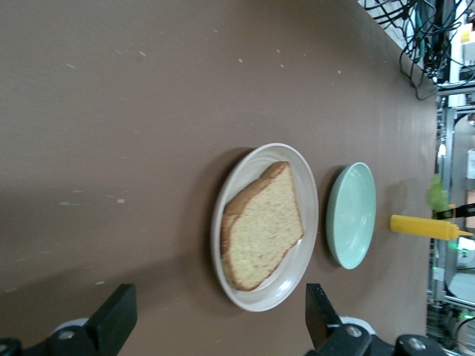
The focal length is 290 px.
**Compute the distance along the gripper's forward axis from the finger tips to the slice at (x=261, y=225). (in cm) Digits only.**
17.3

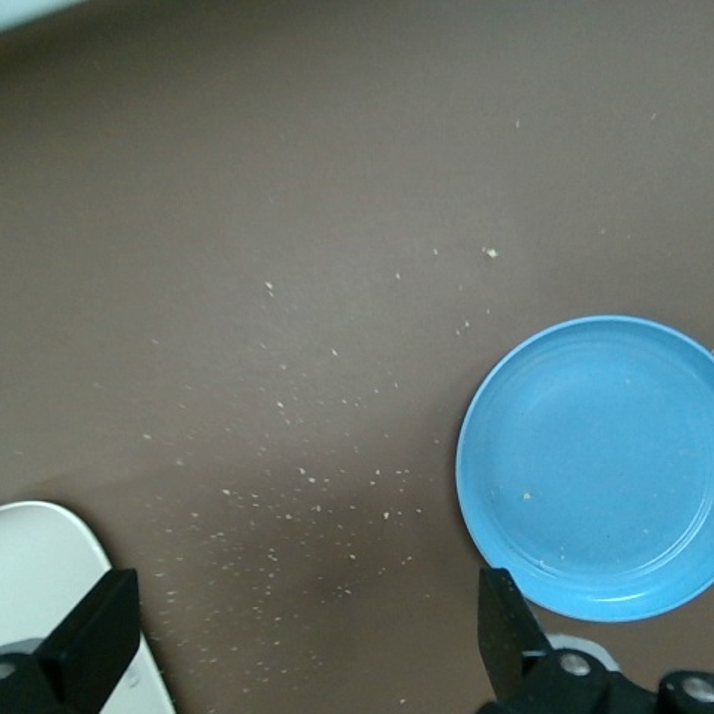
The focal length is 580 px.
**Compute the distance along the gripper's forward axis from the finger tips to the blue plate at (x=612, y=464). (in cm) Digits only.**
22.3

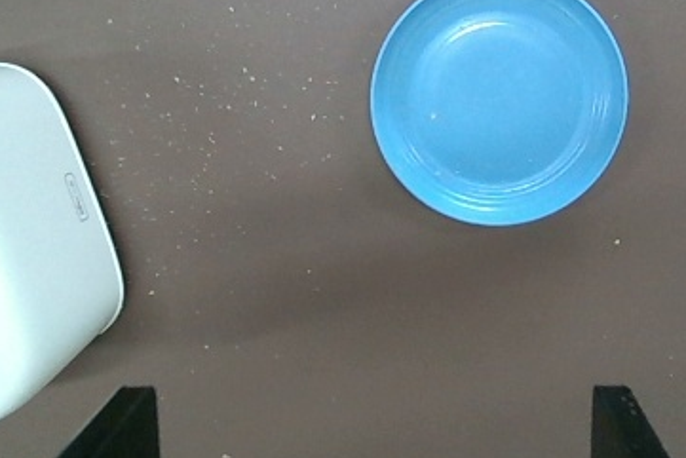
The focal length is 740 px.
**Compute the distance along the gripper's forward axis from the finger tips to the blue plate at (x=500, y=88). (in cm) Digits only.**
42.3

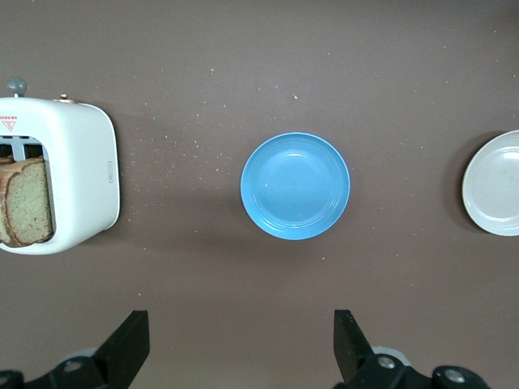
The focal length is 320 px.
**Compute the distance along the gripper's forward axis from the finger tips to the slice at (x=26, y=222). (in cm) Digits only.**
23.5

